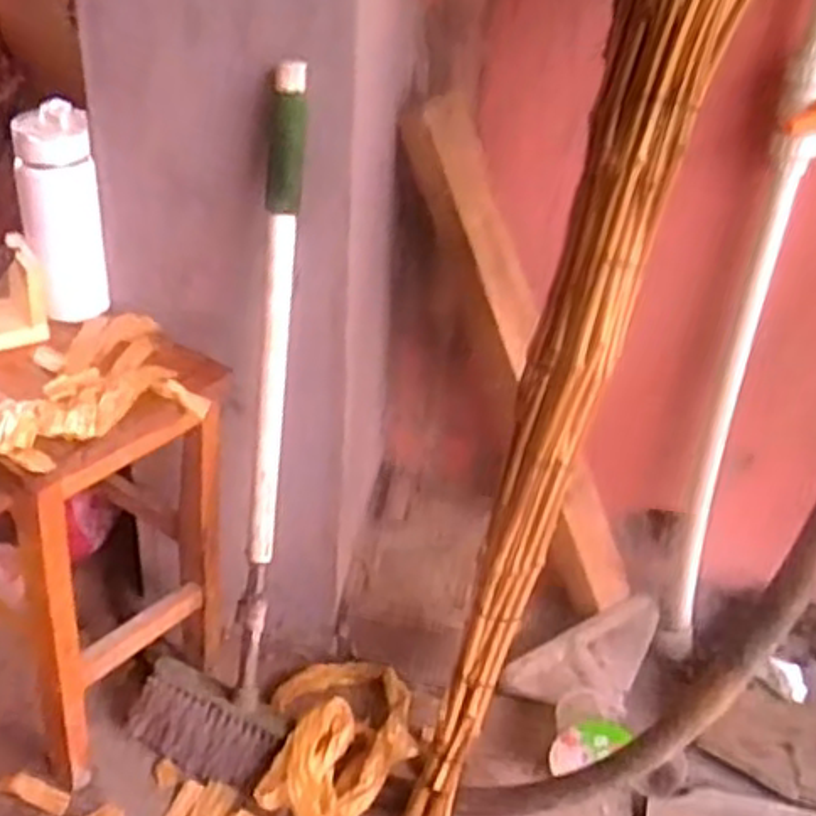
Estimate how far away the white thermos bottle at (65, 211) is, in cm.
94.1
